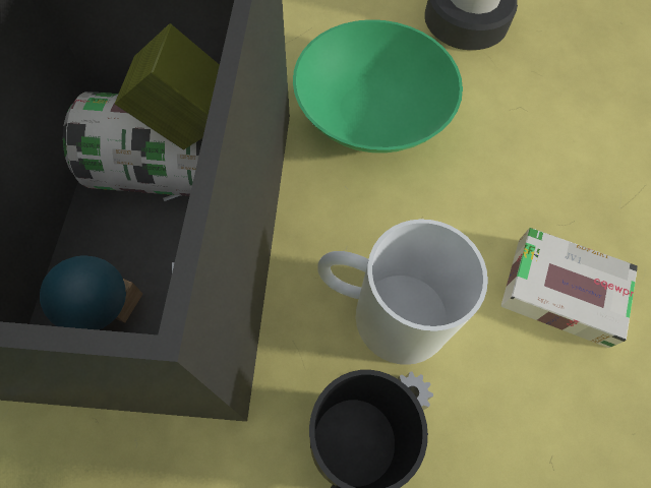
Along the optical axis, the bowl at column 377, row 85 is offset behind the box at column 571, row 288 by 0.118 m.
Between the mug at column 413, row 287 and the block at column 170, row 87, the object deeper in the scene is the mug.
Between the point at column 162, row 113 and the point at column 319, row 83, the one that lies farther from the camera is the point at column 319, row 83.
